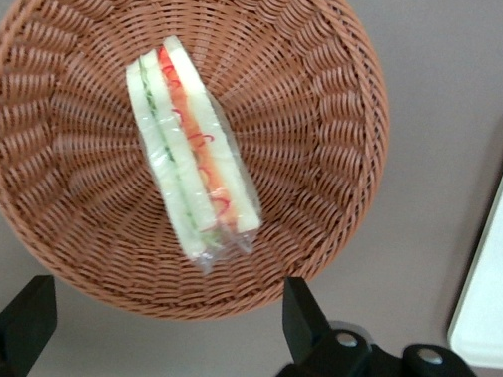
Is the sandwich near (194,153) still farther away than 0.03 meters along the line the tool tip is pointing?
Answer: Yes
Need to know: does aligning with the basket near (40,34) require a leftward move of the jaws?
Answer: Yes
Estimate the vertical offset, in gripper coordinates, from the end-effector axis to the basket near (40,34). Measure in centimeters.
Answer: up by 12.0
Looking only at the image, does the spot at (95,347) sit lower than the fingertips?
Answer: Yes
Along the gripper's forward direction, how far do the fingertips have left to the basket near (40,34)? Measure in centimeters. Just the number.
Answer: 12.7
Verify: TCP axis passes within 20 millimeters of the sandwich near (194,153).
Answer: No
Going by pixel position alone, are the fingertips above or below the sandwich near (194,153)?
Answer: Below
